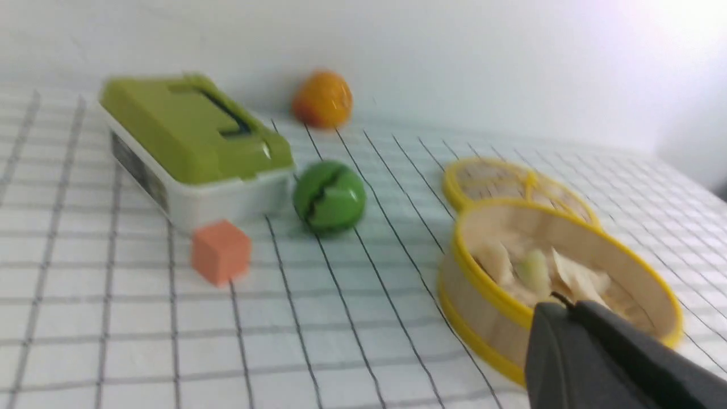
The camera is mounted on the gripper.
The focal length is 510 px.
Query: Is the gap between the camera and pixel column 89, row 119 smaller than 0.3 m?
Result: No
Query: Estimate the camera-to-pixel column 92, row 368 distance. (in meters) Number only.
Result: 0.37
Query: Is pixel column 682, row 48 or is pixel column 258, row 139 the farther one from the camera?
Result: pixel column 682, row 48
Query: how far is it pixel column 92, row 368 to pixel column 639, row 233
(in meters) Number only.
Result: 0.76
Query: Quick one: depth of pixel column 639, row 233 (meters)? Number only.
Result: 0.80
